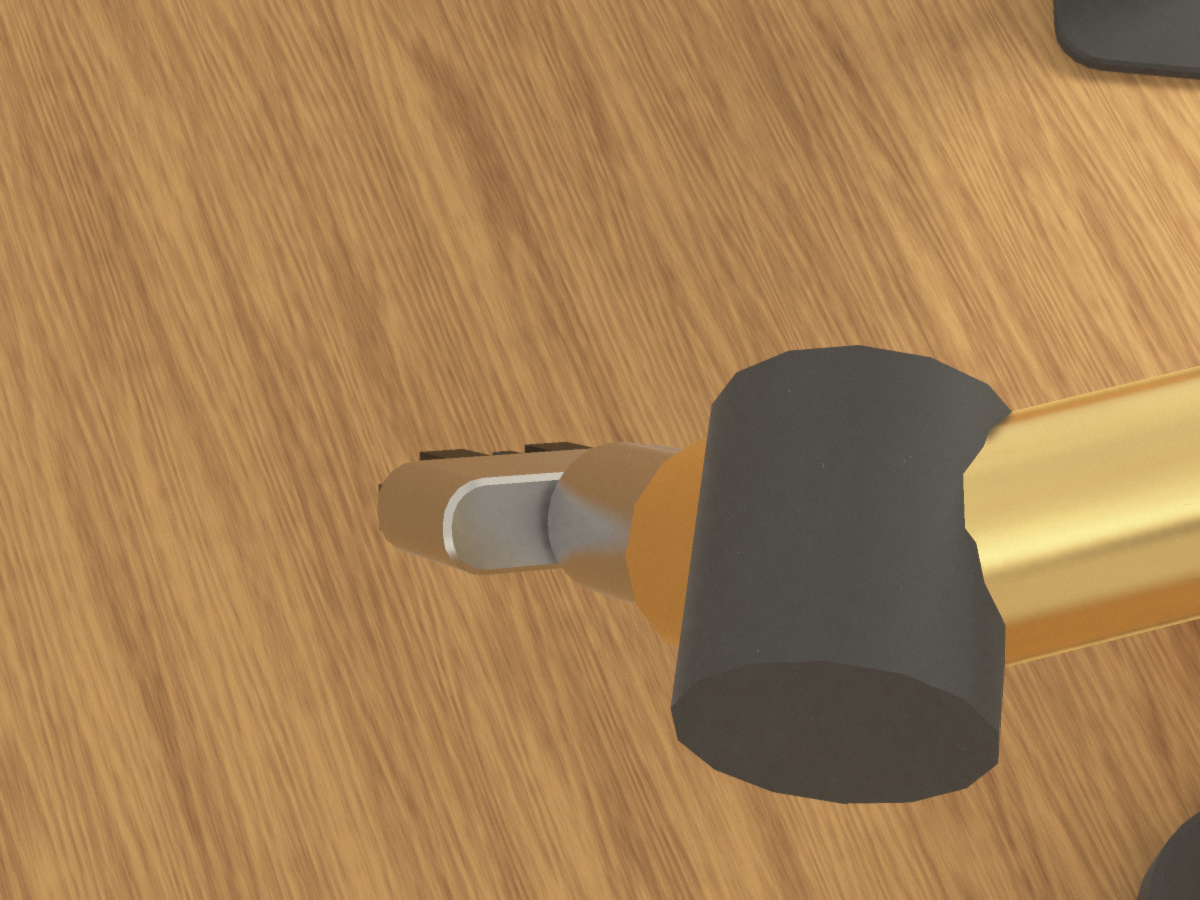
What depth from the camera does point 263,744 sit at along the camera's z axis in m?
1.276

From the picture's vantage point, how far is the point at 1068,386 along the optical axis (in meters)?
1.415

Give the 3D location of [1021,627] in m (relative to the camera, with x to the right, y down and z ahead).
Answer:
(0.115, 0.048, 0.744)

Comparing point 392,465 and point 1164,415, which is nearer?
point 1164,415

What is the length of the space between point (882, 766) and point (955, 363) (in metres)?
0.682

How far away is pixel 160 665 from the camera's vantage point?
129.2 centimetres

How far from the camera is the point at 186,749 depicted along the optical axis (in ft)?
4.172

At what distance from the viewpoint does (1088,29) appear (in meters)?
1.522

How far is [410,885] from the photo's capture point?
1.249 m

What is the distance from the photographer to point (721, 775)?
1289 mm

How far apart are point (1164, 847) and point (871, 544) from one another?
0.589 m

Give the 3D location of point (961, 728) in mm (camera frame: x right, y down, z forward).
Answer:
(96, 74, 728)

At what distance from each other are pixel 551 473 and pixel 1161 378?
0.690ft

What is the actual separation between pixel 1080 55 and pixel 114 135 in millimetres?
531

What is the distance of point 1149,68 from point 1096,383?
0.207 metres

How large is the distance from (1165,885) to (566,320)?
1.364 feet

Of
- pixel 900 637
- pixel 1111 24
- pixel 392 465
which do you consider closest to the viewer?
pixel 900 637

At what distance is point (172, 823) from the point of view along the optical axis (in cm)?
125.3

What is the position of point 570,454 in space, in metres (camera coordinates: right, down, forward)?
(-0.010, 0.002, 0.937)

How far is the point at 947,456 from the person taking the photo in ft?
2.436

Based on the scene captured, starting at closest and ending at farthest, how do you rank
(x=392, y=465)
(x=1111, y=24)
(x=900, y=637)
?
1. (x=900, y=637)
2. (x=392, y=465)
3. (x=1111, y=24)

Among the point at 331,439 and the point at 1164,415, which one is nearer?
the point at 1164,415
